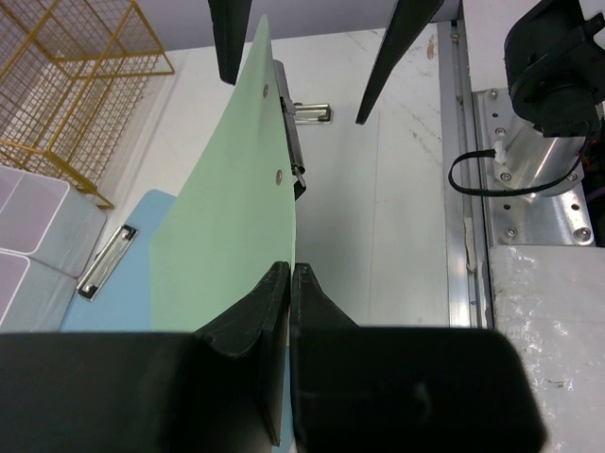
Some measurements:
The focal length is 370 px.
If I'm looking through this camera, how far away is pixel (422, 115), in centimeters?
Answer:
approximately 45.2 cm
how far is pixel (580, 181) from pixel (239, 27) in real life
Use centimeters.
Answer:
approximately 35.5 cm
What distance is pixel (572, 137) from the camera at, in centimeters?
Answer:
approximately 30.3 cm
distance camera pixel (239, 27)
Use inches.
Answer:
approximately 7.1 in
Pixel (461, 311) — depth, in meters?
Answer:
approximately 0.341 m
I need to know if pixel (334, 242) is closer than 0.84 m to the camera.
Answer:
yes
